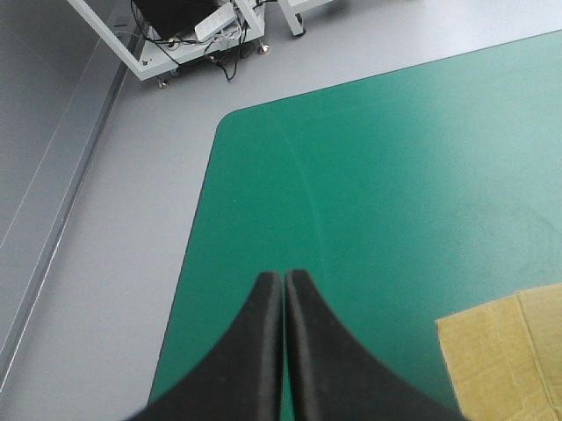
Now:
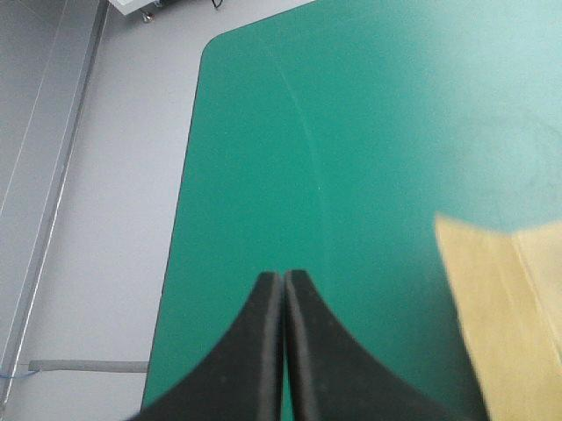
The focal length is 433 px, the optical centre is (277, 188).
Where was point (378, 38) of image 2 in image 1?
[382, 124]
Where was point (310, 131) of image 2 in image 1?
[316, 203]
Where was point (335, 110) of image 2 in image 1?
[340, 185]
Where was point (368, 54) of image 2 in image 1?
[373, 138]
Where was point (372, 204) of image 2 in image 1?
[373, 278]
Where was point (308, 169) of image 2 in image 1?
[312, 239]
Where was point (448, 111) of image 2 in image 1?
[446, 196]
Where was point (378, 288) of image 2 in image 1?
hidden
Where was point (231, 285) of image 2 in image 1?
hidden
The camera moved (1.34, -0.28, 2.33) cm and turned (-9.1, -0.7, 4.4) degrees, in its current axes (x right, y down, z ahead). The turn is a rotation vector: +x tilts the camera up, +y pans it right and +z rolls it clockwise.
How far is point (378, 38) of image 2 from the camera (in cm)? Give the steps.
Same point in image 1: (382, 124)
Lens distortion: small
Without the rotation = (382, 124) rotated by (9.1, 0.7, -4.4) degrees = (384, 43)
Disparity in x = 384 - 378 = 6 px, too small to triangulate
Estimated depth ~ 50.1 cm
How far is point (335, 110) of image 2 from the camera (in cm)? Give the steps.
Same point in image 1: (340, 185)
Lens distortion: small
Without the rotation = (340, 185) rotated by (9.1, 0.7, -4.4) degrees = (343, 110)
Disparity in x = 343 - 335 = 8 px, too small to triangulate
Estimated depth ~ 48.9 cm
